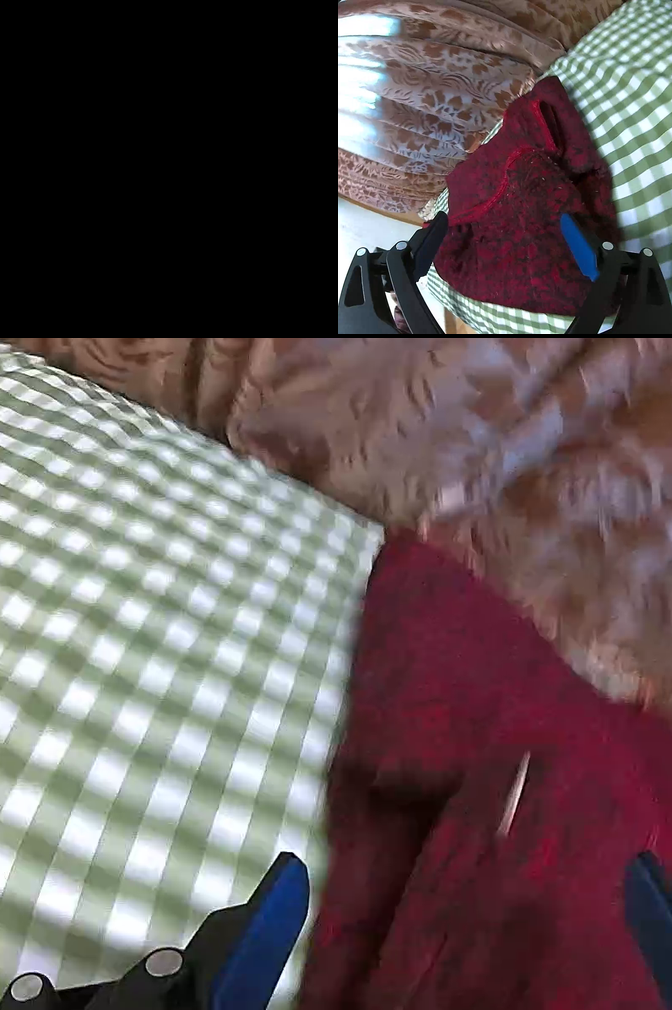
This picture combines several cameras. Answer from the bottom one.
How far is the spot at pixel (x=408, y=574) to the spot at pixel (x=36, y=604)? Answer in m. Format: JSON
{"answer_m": 0.226}
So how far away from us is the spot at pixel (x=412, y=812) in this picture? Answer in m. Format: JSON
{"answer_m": 0.244}
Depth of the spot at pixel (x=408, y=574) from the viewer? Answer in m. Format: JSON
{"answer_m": 0.327}
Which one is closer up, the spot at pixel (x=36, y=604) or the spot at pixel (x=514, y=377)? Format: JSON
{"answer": "spot at pixel (x=36, y=604)"}
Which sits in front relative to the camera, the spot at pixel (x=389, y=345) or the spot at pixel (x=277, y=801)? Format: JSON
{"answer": "spot at pixel (x=277, y=801)"}
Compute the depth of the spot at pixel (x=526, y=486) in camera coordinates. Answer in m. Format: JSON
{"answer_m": 0.420}
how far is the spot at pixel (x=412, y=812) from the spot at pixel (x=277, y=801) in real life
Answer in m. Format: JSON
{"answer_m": 0.066}
